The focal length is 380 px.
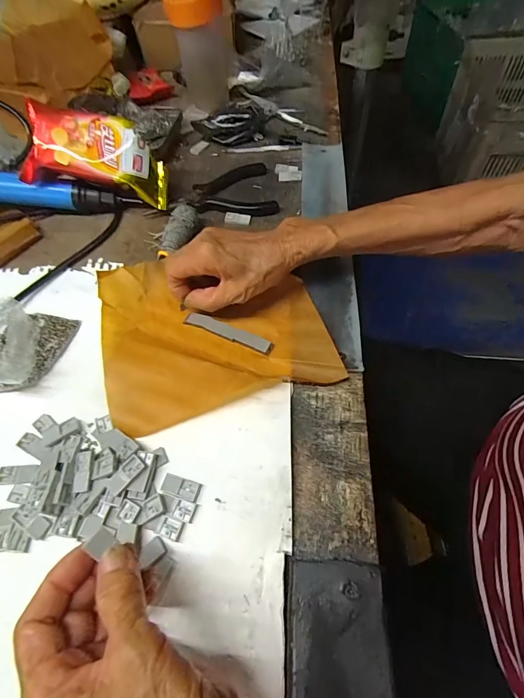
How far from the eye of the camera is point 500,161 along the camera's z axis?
4.143 feet

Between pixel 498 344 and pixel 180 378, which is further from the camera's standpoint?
pixel 498 344

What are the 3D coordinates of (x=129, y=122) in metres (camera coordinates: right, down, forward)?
(-0.144, -0.244, 0.401)

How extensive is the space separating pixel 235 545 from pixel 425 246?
284 mm

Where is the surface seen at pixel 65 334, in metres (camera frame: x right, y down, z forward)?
(-0.184, -0.014, 0.350)

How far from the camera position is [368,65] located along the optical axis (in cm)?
60.8

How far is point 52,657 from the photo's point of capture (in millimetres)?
168

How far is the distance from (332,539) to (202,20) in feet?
2.018

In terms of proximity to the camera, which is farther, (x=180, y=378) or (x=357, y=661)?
(x=180, y=378)

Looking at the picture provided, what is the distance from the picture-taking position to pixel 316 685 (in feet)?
0.694

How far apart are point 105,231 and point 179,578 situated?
0.366 m

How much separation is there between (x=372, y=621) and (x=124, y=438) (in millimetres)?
202

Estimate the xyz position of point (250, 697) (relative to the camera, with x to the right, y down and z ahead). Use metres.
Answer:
(-0.007, 0.194, 0.215)

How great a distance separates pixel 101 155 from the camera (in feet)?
1.320

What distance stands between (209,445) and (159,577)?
0.089m

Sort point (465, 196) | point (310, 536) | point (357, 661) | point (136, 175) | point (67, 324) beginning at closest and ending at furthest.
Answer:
point (357, 661)
point (310, 536)
point (465, 196)
point (67, 324)
point (136, 175)

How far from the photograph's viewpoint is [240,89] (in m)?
0.586

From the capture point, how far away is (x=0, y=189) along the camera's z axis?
1.421ft

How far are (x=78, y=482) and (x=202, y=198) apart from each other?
0.329 meters

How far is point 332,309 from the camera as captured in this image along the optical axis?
0.357 m

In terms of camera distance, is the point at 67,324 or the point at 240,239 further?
the point at 67,324

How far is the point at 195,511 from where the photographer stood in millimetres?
267

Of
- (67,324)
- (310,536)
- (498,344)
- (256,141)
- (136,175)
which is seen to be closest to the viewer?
(310,536)
